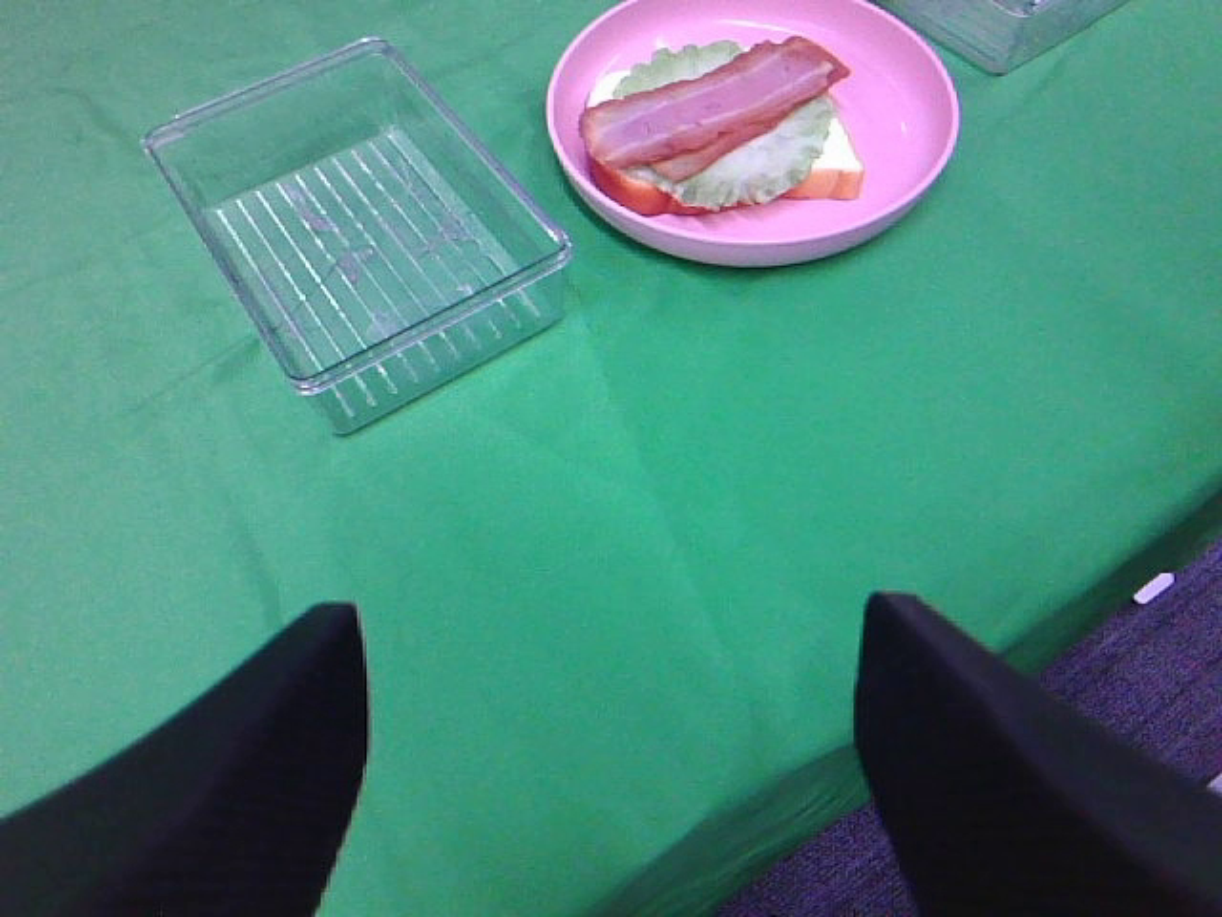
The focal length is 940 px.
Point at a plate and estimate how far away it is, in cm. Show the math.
Pixel: (898, 104)
Edge pixels: (550, 133), (955, 133)
Apparent size = 955 - 550 = 405 px
Real size ≈ 20.3 cm
Distance = focal length × real size / apparent size = 940 × 20.3 / 405 = 47.1 cm
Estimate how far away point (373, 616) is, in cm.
37.1
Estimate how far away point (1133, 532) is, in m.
0.383
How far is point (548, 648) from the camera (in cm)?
36.2
